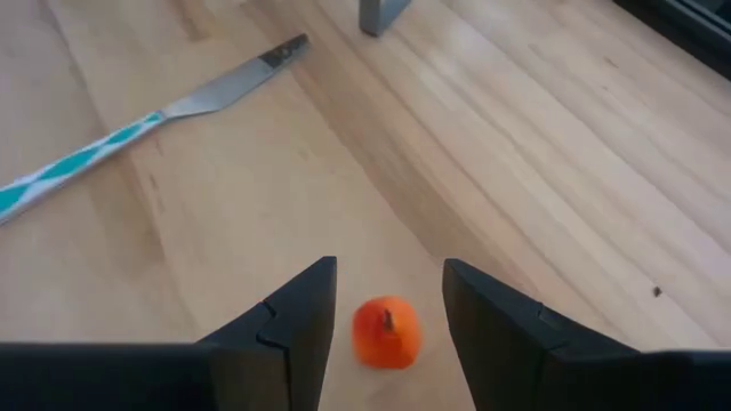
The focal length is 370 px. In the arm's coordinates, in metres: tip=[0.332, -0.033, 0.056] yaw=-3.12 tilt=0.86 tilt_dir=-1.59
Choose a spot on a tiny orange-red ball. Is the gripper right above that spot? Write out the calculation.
Tiny orange-red ball: pixel (386, 335)
Spot straight below the gripper: (384, 308)
Gap right in the image ≈ 0.001 m
Gap up in the image ≈ -0.011 m
Image right, in the arm's axes = (cos(yaw), sin(yaw)) = (cos(-3.12), sin(-3.12)) = (-1.000, -0.022)
Image up, in the arm's axes = (-sin(yaw), cos(yaw)) = (0.022, -1.000)
Move = gap right × image right + gap up × image up = 0.001 × (-1.000, -0.022) + (-0.011) × (0.022, -1.000) = (-0.001, 0.011) m
Target = tip + move = (0.332, -0.033) + (-0.001, 0.011) = (0.331, -0.022) m
Distance to move = √((-0.001)² + 0.011²) = 0.011 m
Lined up (within 0.02 m)? 0.011 < 0.02, so yes
